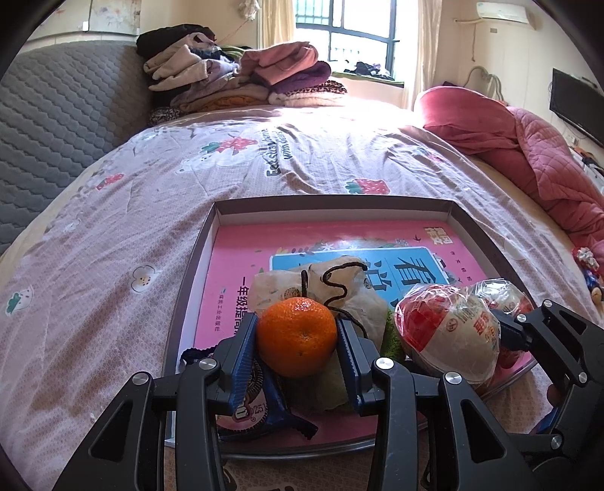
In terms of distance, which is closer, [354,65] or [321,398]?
[321,398]

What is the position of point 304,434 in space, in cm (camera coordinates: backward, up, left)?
(-9.7, -9.2, -0.3)

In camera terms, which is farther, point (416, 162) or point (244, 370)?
point (416, 162)

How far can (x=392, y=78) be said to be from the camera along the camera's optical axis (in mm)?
2073

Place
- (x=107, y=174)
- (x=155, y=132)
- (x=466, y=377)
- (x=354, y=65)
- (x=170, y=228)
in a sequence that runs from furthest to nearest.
1. (x=354, y=65)
2. (x=155, y=132)
3. (x=107, y=174)
4. (x=170, y=228)
5. (x=466, y=377)

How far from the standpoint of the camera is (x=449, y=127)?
55.8 centimetres

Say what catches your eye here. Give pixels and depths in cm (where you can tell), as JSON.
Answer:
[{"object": "shallow box lid", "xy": [332, 205], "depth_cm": 25.1}, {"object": "pink quilt", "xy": [528, 151]}, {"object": "blue snack packet", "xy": [260, 400], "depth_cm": 10.1}, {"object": "folded clothes", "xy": [233, 79], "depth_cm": 84.5}, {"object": "mandarin", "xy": [297, 336], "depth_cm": 9.7}, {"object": "bed", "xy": [159, 211], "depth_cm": 26.3}]

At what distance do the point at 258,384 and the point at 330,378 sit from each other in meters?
0.037

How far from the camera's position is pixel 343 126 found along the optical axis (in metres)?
0.537

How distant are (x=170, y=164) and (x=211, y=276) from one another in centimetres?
30.9

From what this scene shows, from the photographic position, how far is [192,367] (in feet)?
0.238

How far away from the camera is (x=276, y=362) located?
0.099 m

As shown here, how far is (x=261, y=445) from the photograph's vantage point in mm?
101

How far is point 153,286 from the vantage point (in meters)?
0.181

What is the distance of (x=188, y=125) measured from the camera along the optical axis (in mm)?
571

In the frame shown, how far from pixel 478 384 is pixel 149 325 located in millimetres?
224

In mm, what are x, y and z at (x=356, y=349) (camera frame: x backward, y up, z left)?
(-86, -36, -23)

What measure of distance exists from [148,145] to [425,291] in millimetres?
665
